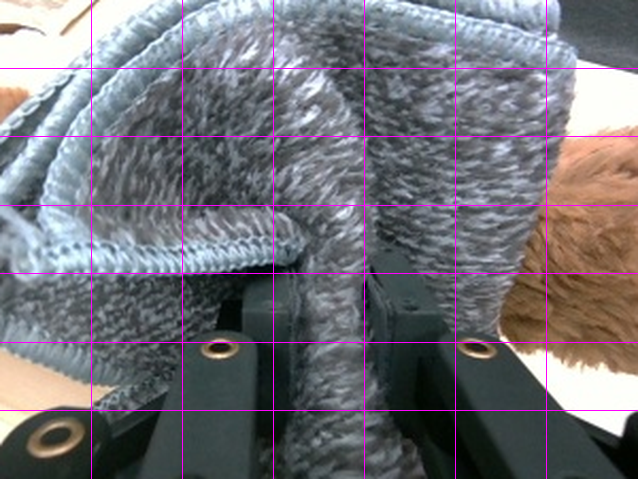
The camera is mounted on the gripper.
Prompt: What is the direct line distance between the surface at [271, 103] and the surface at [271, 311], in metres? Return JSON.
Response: {"result_m": 0.036}

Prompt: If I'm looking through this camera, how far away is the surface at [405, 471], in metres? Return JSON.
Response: {"result_m": 0.076}

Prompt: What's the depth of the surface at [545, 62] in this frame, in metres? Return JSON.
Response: {"result_m": 0.084}

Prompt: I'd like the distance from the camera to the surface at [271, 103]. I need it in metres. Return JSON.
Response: {"result_m": 0.080}

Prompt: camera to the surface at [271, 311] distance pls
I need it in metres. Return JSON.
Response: {"result_m": 0.074}

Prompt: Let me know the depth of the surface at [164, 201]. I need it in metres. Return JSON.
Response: {"result_m": 0.081}

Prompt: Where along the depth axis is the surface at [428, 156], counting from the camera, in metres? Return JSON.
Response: {"result_m": 0.090}

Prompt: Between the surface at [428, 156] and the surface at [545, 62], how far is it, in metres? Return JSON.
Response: {"result_m": 0.025}

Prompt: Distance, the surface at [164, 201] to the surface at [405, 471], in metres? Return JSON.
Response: {"result_m": 0.061}

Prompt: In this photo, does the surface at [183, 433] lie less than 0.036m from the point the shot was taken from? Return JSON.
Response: {"result": false}

